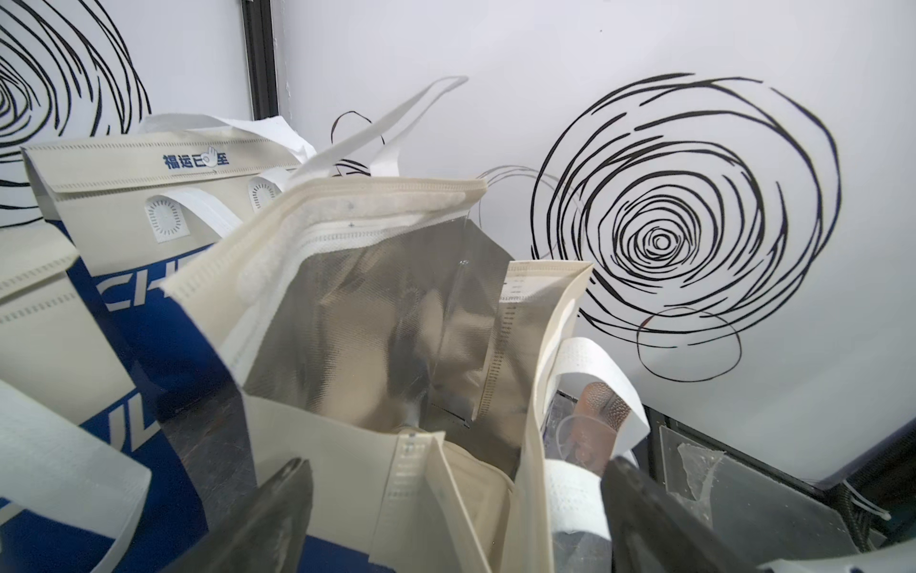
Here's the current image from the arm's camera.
Q: vertical offset, wrist-cam image, gripper line to the white handle strap at (272, 128)
Use inches. Format: JSON Use signs: + is down.
A: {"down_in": -3.1}
Q: Is the bag at (84, 496) less than 3.8 inches from where the fingers end? Format: JSON
A: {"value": false}
Q: Teleop check — nudging the hand 6 inches forward, would it still be short of the white handle strap at (272, 128)? Format: JSON
A: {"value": true}
Q: The white handle strap at (272, 128) sits on which side of the fingers, left or right? Format: JSON
A: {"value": "left"}
